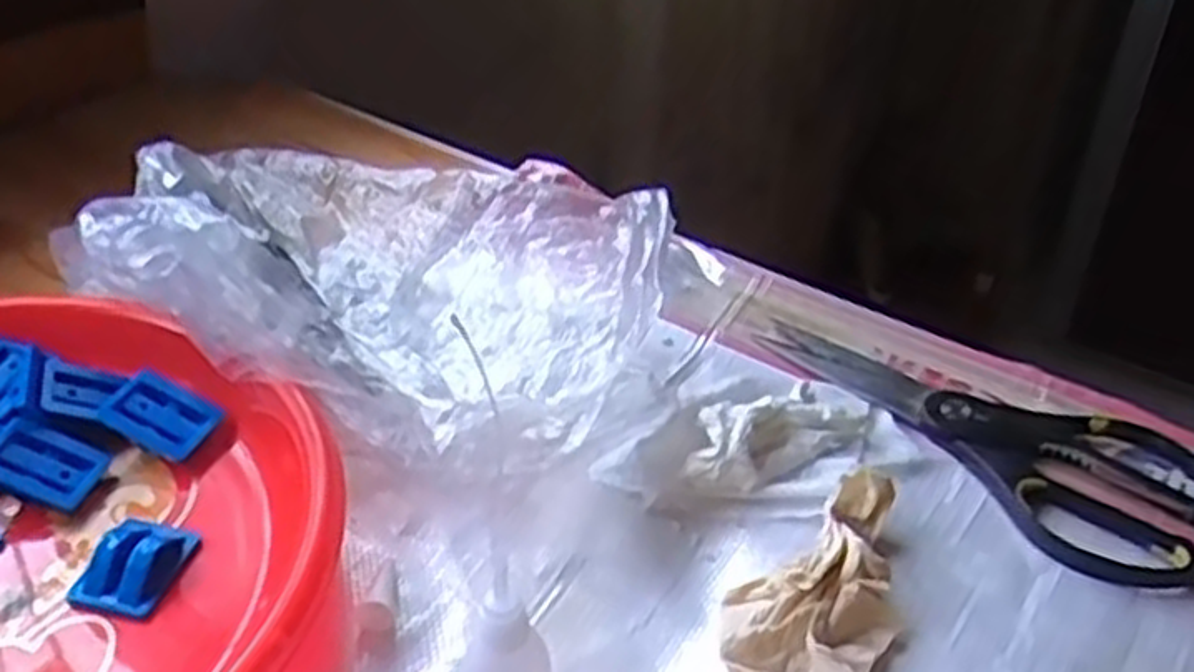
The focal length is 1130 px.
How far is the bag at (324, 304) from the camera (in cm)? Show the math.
Edge pixels: (54, 249), (661, 304)
True span ≈ 28.1 cm
Span in the image = √((661 - 54)² + (304 - 249)²) = 609 px
Distance from the camera = focal length · true span / span in the image = 1130 · 28.1 / 609 = 52.1 cm
